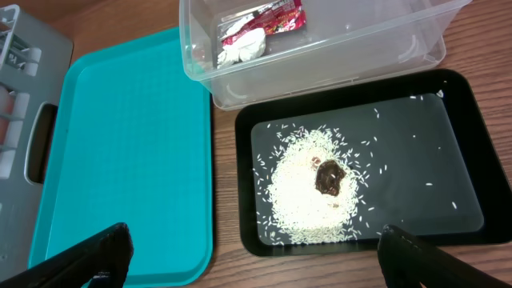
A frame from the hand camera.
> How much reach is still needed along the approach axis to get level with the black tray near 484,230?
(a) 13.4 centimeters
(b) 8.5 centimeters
(a) 13.4 centimeters
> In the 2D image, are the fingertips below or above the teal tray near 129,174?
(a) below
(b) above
(a) below
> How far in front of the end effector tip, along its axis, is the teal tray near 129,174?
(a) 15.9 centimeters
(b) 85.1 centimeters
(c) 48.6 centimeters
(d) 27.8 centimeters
(d) 27.8 centimeters
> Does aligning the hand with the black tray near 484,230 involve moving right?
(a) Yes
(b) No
(a) Yes
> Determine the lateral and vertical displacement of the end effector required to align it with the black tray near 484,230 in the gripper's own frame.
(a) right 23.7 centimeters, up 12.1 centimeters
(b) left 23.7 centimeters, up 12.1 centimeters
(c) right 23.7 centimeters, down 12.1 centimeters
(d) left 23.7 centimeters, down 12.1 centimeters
(c) right 23.7 centimeters, down 12.1 centimeters
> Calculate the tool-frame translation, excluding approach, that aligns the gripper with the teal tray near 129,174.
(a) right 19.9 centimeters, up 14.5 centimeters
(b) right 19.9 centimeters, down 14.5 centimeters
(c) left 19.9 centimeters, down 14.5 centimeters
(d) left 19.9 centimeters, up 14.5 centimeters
(c) left 19.9 centimeters, down 14.5 centimeters
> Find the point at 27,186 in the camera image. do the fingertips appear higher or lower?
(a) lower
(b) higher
(a) lower
